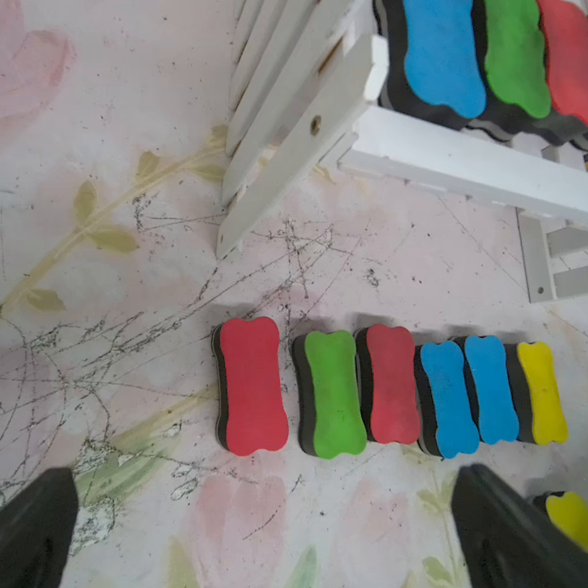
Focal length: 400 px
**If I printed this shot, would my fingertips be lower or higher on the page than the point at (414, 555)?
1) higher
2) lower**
1) higher

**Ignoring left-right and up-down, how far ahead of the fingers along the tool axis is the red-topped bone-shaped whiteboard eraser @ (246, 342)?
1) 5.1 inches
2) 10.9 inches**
1) 5.1 inches

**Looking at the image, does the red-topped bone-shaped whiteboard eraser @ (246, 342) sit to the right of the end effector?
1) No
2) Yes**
1) No

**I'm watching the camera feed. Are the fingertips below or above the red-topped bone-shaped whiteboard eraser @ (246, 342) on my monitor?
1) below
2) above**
1) below

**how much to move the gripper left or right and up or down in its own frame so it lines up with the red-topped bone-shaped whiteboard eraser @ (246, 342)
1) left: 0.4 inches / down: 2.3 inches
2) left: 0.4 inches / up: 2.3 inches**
1) left: 0.4 inches / down: 2.3 inches

